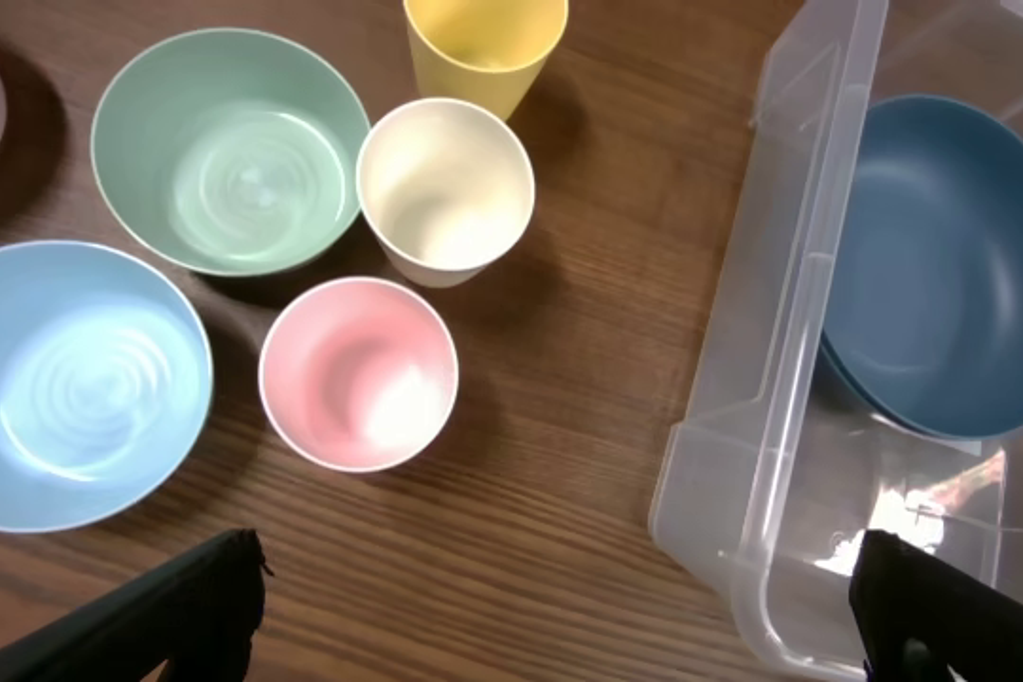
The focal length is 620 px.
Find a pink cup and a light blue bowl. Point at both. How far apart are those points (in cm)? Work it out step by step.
Pink cup: at (360, 366), depth ≈ 31.6 cm
Light blue bowl: at (82, 353), depth ≈ 29.2 cm
Gap in the image plane ≈ 12.7 cm
Depth gap = 31.6 − 29.2 = 2.4 cm
Total distance = √(gap in the image plane² + depth gap²) = √(12.7² + 2.4²) = 12.9 cm
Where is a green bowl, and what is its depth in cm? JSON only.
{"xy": [230, 120], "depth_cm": 32.2}
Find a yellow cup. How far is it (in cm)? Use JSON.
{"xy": [482, 40], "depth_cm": 35.3}
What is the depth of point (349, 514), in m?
0.31
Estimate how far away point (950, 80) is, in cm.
40.4
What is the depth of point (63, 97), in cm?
30.8
